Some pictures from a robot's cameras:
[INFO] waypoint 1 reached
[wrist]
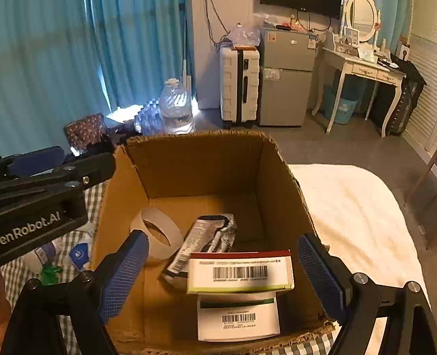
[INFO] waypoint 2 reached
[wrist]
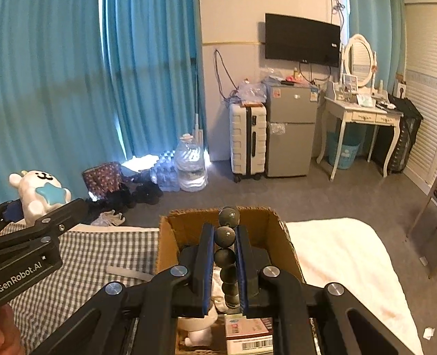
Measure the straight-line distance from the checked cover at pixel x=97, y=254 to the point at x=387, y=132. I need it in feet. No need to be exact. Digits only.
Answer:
8
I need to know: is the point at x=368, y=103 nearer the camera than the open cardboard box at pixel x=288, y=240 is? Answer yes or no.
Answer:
no
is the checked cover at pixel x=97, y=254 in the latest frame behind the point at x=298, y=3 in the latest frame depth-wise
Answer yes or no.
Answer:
no
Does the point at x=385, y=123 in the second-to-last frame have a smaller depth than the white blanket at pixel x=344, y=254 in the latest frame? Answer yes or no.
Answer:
no
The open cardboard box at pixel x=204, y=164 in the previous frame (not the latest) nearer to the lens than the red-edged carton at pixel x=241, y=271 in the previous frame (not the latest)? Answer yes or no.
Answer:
no
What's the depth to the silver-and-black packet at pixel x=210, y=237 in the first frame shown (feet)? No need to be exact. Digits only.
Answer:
1
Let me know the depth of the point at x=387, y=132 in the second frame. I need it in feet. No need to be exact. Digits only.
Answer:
5
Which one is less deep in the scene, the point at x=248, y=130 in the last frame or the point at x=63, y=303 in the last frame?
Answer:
point at x=63, y=303 in the last frame
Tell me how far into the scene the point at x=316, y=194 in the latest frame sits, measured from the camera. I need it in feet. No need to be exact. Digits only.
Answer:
5
